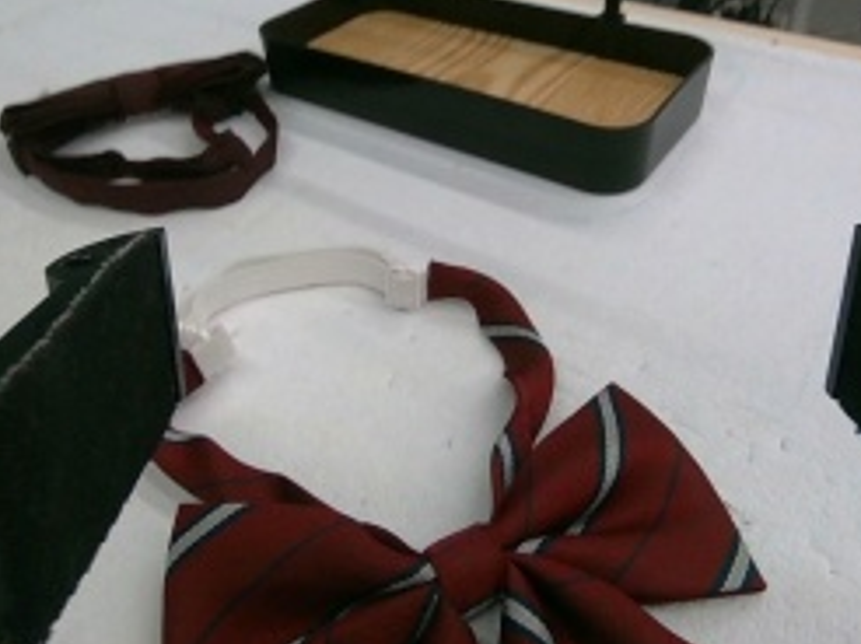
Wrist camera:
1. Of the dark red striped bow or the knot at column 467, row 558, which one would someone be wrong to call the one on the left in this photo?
the dark red striped bow
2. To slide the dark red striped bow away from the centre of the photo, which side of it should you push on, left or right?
left
